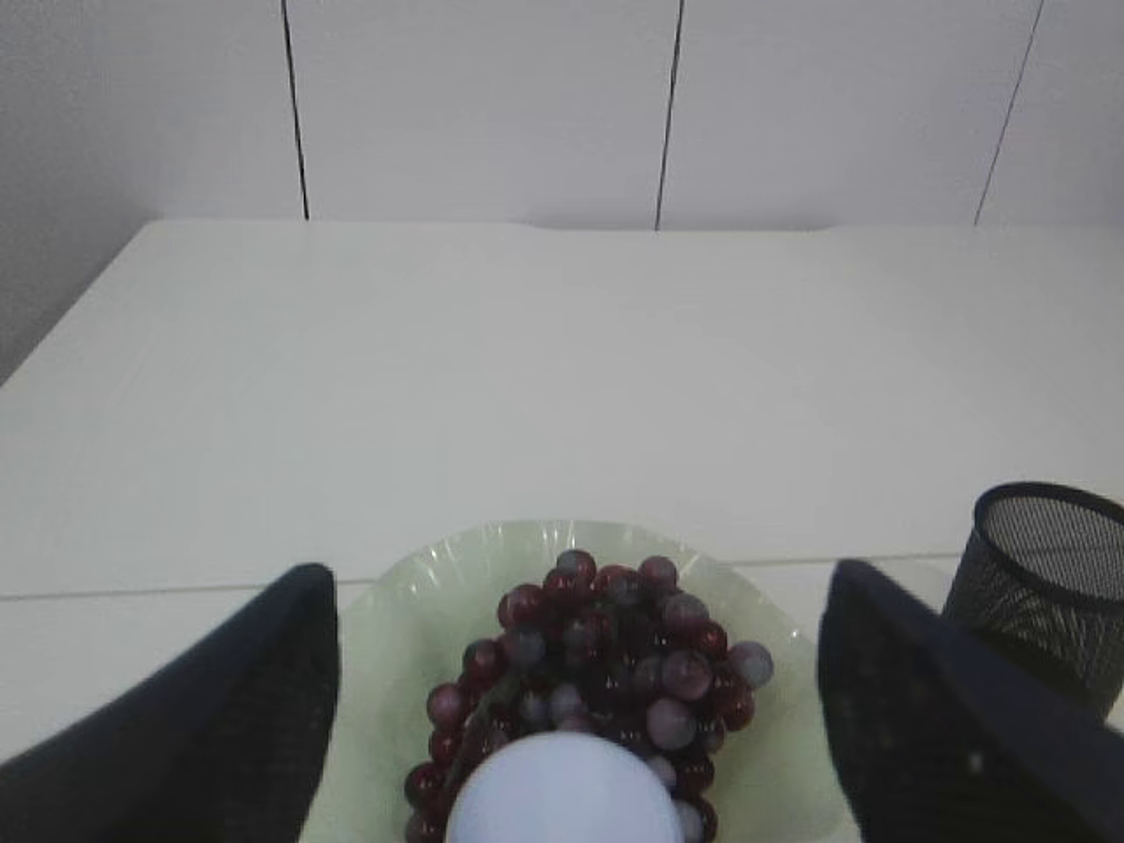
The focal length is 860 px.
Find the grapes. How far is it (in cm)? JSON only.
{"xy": [605, 661], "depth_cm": 35.7}
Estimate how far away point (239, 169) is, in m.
0.922
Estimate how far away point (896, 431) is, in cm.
64.0
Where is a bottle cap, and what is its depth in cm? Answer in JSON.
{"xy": [568, 792], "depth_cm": 14.7}
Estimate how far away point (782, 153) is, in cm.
98.3
